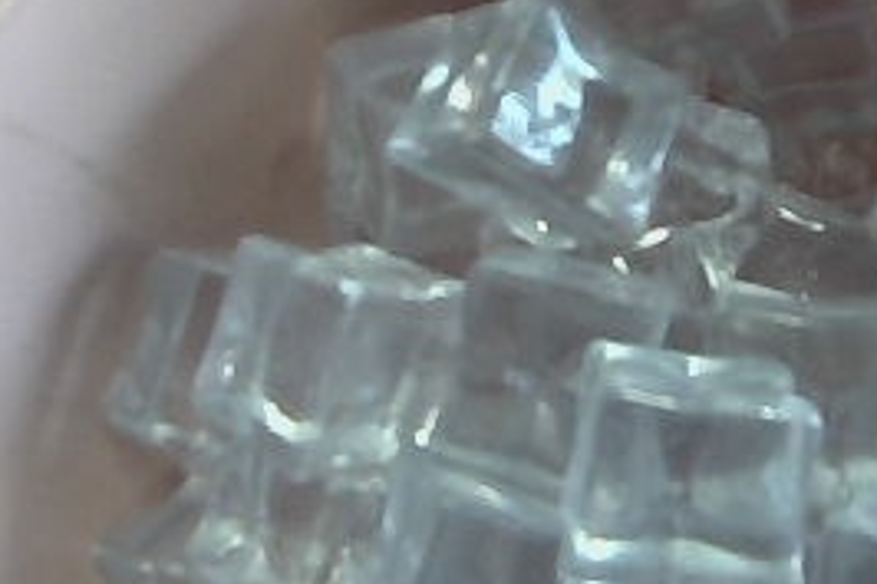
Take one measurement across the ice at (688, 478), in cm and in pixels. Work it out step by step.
Actual size ≈ 2.5 cm
Endpoints: (570, 465), (806, 492)
Size in pixels = √((806 - 570)² + (492 - 465)²) = 238 px
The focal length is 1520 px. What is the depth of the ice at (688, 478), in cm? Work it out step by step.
Depth = focal length · actual size / size in pixels = 1520 · 2.5 / 238 = 16.0 cm
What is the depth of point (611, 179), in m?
0.175
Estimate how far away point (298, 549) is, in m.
0.175
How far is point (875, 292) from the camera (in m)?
0.175
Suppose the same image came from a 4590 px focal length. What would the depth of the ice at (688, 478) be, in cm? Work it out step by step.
Depth = focal length · actual size / size in pixels = 4590 · 2.5 / 238 = 48.2 cm
